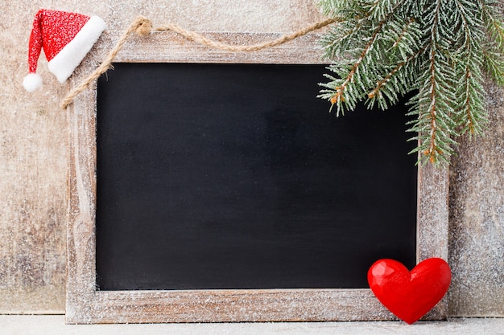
Query: wondering how long the chalkboard is
Result: Approx. 22.0 centimeters.
Query: What would you say the width of the red santa hat is?
Result: Approx. 4.3 centimeters.
Query: What's the span of the red santa hat along its longest direction?
Result: Approx. 6.3 centimeters.
Query: Give your best guess for how wide the red wooden heart is.
Result: Approx. 5.3 centimeters.
